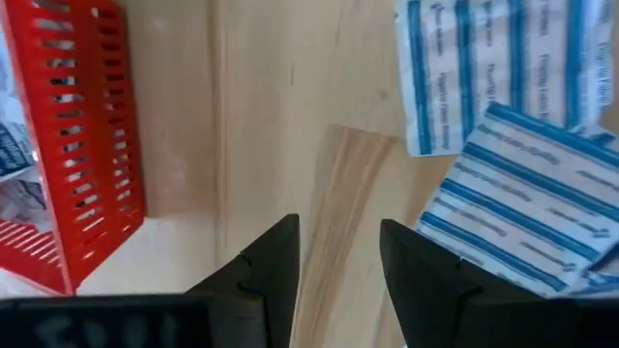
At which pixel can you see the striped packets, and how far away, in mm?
[513, 193], 118 mm

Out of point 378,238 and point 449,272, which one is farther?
point 378,238

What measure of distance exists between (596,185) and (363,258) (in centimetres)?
9.3

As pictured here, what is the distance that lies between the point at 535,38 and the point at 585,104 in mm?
27

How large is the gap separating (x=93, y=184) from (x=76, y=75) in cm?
5.0

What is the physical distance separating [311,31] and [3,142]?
144mm

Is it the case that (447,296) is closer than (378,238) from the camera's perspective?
Yes

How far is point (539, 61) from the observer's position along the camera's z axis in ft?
0.335

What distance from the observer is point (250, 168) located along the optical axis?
0.515 feet

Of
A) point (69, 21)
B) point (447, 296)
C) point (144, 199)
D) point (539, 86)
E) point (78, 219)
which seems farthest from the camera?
point (144, 199)

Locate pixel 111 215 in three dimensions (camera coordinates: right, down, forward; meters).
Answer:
(-0.107, 0.020, 0.165)

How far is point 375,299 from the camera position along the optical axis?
15.7 cm

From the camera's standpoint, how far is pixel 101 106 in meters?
0.147

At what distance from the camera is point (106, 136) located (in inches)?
6.04

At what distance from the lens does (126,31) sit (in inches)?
6.12

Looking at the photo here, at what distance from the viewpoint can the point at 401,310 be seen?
87mm

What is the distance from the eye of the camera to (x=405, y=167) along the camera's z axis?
13.0 centimetres

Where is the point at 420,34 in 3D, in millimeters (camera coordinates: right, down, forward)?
(39, -51, 112)
